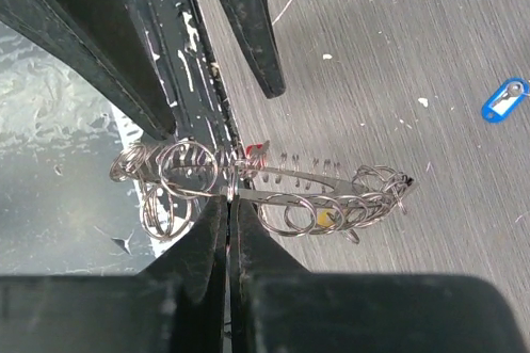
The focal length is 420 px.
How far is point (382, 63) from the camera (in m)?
0.42
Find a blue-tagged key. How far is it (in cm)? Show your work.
Pixel: (514, 90)
Endpoints: (487, 119), (524, 80)
Size in the image = √((524 - 487)² + (119 - 80)²) = 54 px
Actual size ≈ 4.9 cm
Depth = focal length × actual size / size in the image = 420 × 4.9 / 54 = 38.1 cm
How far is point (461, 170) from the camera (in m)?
0.41
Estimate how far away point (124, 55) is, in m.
0.12
